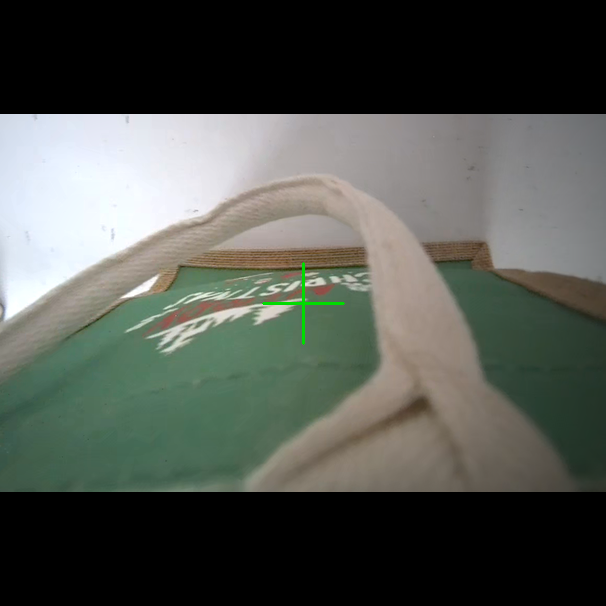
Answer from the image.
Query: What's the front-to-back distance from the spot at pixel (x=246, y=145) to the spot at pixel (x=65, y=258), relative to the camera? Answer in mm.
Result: 86 millimeters
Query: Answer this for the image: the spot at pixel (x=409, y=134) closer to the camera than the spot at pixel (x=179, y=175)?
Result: yes
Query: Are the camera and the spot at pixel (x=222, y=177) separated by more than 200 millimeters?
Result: yes
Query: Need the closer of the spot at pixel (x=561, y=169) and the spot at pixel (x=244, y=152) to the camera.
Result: the spot at pixel (x=561, y=169)
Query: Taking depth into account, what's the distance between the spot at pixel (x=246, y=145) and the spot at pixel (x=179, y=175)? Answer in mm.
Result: 67 millimeters
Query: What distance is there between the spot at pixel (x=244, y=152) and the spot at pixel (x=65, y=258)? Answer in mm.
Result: 208 millimeters
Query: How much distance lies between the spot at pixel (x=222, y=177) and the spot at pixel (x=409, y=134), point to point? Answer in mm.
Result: 156 millimeters
